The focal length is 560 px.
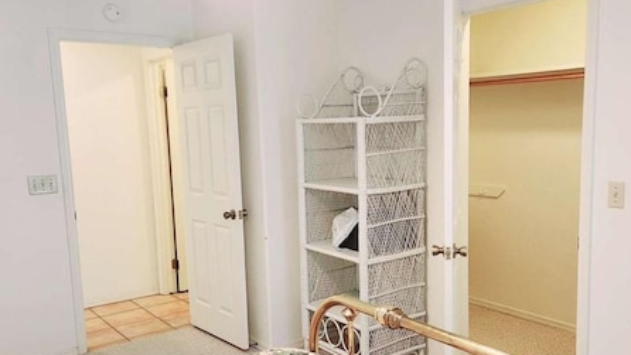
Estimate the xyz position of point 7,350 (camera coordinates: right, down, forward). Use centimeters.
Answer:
(-176, 100, 331)

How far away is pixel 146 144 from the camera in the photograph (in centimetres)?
476

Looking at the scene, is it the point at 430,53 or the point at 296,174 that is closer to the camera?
the point at 430,53

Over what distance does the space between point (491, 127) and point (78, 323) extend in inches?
119

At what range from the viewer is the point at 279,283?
3430 millimetres

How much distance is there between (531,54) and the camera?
3524 millimetres

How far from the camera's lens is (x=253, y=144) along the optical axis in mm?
3393

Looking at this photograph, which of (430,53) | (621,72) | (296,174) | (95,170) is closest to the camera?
(621,72)

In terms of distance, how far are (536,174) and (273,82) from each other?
185cm

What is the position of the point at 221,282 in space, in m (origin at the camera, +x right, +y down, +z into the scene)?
(-0.60, 0.68, 3.64)

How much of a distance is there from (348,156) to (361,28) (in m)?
0.77

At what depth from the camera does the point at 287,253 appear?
3.46 m

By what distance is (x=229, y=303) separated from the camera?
3572 millimetres

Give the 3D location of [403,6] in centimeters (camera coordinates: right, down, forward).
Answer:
(48, -93, 304)

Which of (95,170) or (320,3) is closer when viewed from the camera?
(320,3)

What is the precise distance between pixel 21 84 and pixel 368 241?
2146 millimetres

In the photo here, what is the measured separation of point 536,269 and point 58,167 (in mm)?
3130

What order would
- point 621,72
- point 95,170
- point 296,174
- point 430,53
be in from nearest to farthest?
point 621,72 < point 430,53 < point 296,174 < point 95,170

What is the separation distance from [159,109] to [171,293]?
156cm

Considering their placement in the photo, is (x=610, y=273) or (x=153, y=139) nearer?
(x=610, y=273)

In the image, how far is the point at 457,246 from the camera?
2.29 metres

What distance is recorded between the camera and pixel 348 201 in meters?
3.44

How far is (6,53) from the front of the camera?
325cm
